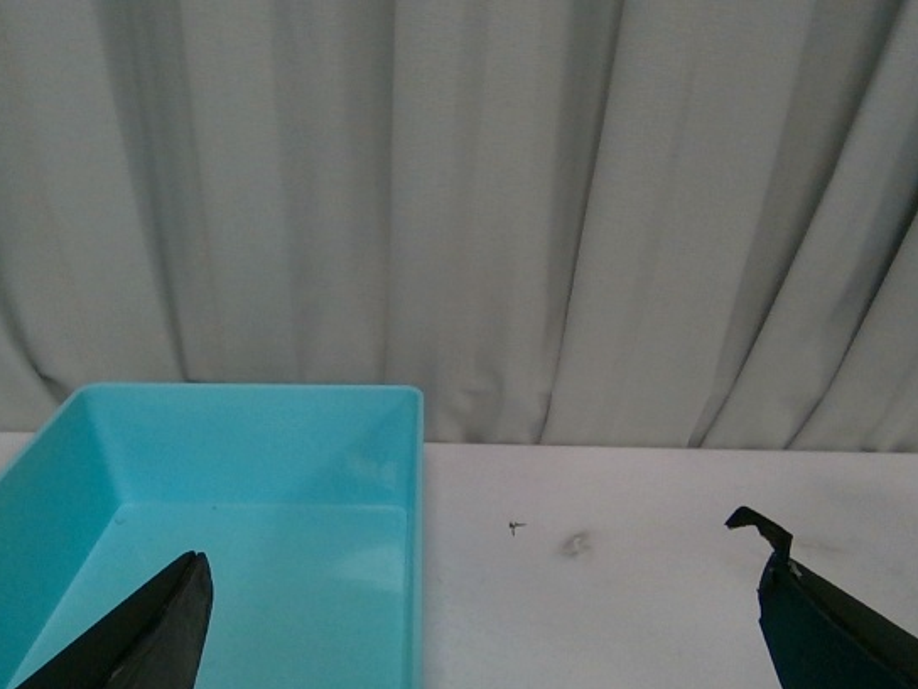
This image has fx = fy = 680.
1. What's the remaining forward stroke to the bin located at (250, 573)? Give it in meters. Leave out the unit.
0.266
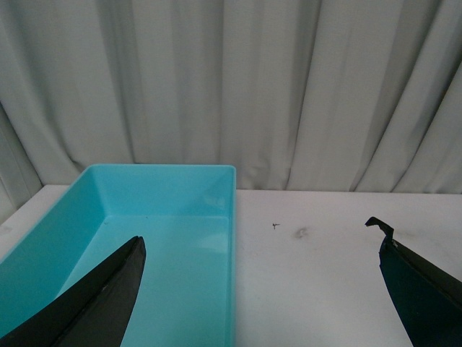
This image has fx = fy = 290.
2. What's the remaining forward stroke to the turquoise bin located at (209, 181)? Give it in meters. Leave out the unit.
0.338
